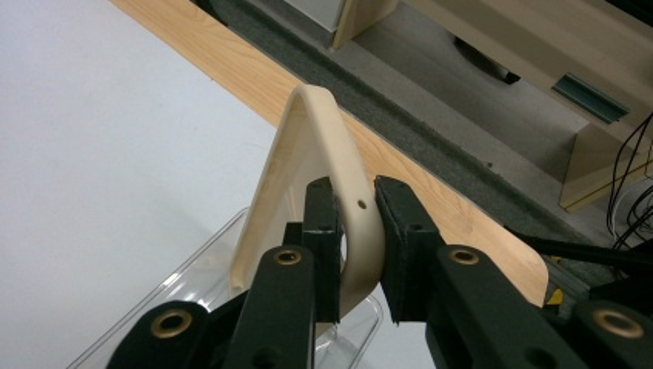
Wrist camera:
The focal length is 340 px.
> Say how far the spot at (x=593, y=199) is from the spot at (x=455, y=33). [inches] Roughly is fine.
It's about 32 inches.
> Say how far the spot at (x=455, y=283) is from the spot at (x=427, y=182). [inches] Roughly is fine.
It's about 13 inches.
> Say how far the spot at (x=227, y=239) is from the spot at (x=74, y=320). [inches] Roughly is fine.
It's about 4 inches.
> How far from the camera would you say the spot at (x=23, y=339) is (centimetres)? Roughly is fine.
Somewhere near 19 centimetres.
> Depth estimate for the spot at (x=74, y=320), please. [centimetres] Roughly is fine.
20 centimetres.
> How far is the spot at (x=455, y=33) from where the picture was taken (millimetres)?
1182 millimetres from the camera.
